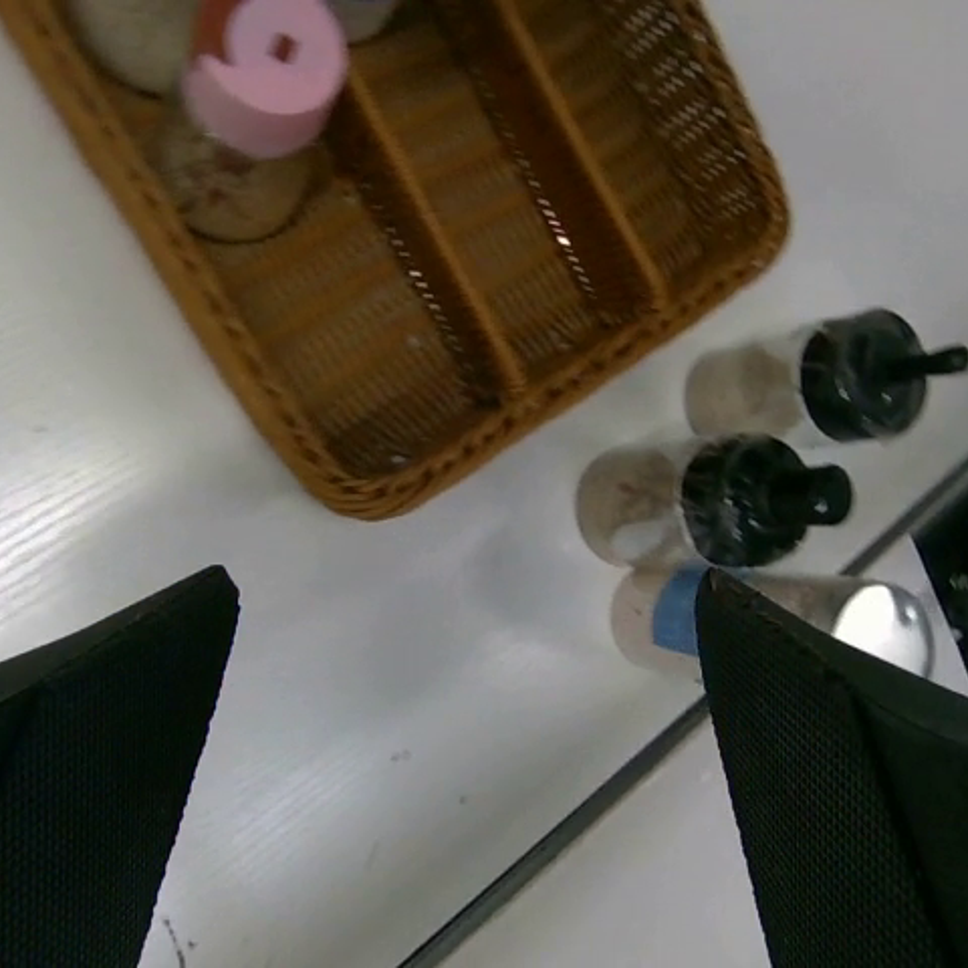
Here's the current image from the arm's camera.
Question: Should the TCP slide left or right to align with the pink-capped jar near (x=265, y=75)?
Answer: Left

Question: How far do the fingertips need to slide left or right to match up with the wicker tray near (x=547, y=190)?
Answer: 3.1 centimetres to the right

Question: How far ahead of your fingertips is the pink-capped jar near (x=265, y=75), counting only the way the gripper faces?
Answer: 17.3 centimetres

